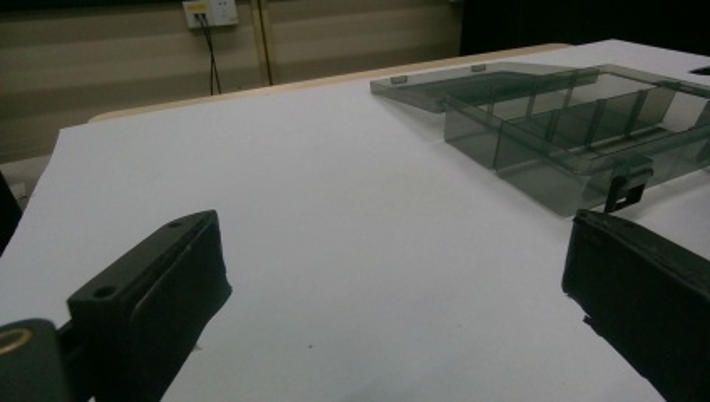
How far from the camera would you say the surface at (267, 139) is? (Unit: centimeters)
31.9

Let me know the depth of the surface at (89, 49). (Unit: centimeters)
117.9

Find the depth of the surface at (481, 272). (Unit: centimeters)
18.6

